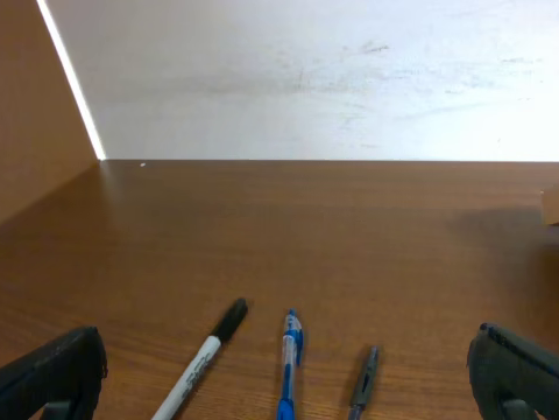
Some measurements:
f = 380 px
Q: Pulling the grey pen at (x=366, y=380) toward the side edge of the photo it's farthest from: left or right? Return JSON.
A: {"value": "left"}
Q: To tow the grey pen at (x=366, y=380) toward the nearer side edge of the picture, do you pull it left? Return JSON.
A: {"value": "no"}
